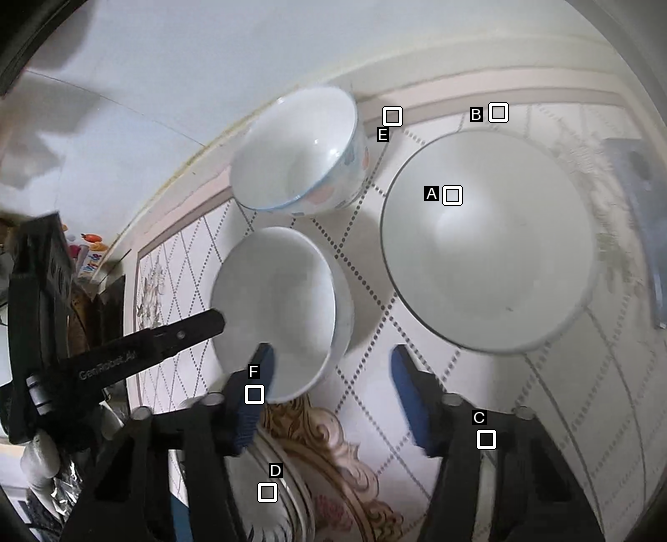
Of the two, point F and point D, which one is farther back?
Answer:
Point D is further away.
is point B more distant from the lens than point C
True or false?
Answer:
true
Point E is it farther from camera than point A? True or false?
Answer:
true
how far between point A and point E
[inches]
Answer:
About 3.9 inches, straight-line.
